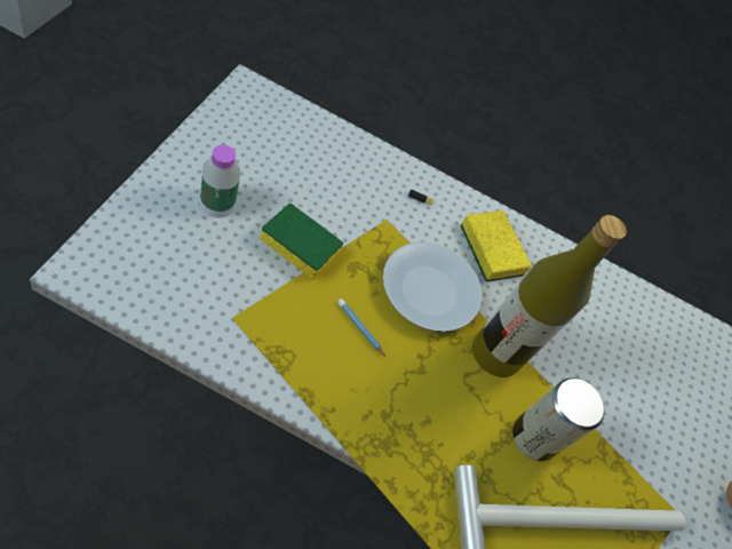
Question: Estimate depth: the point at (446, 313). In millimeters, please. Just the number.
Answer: 982

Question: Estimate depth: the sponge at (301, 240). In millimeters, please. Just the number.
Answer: 956

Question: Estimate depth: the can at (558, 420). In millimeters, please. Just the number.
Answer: 812

